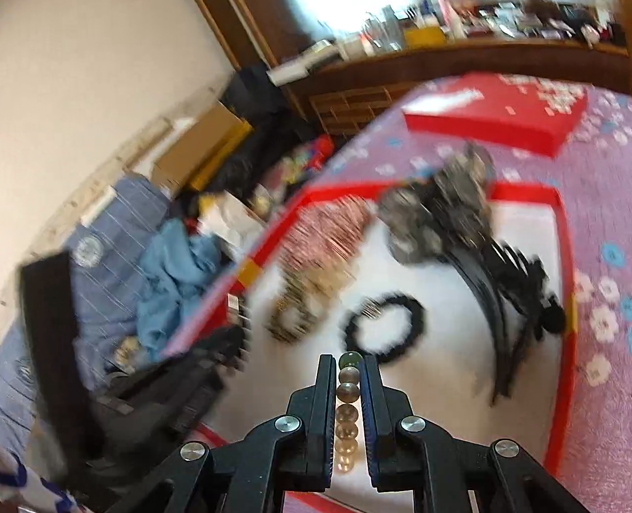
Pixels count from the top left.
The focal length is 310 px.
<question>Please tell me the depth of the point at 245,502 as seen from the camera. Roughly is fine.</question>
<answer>I'd say 2 in.</answer>
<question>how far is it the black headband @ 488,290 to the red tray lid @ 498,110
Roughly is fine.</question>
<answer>roughly 12 in</answer>
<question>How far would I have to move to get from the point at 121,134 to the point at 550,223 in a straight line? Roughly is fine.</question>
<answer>The distance is about 61 in.</answer>
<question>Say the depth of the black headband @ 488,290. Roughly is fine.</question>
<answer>Around 6 in.</answer>
